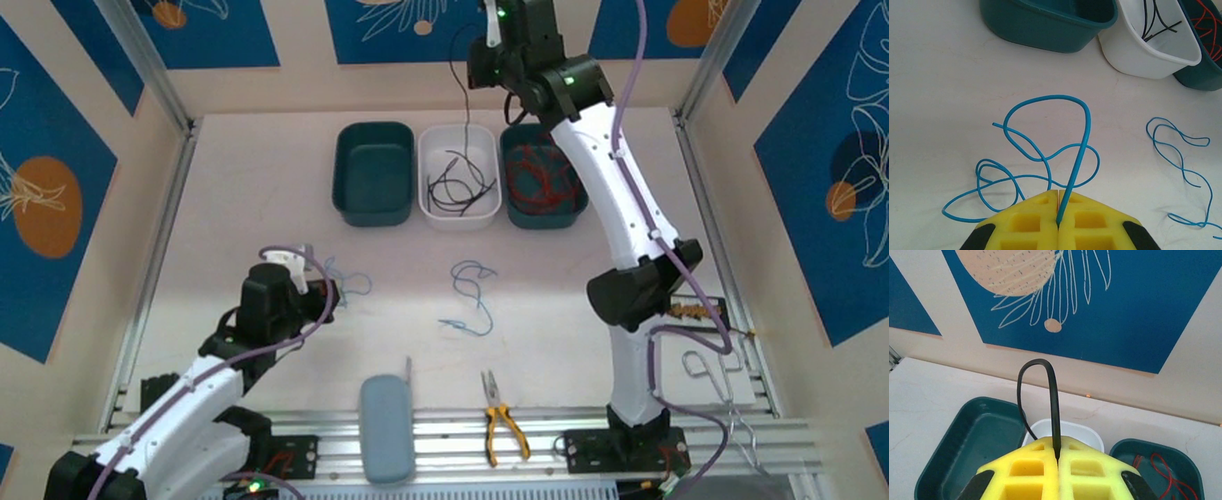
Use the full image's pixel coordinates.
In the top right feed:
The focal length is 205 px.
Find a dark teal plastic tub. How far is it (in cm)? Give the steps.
Pixel: (1045, 31)
Edge pixels: (987, 26), (1110, 26)
Apparent size = 1110 - 987 = 123 px
True size ≈ 13.8 cm
Depth = focal length · true size / apparent size = 205 · 13.8 / 123 = 23.0 cm
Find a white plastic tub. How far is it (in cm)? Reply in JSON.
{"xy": [1149, 58], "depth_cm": 26.7}
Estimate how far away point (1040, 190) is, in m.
0.188
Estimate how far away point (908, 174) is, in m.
0.149
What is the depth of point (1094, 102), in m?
0.263
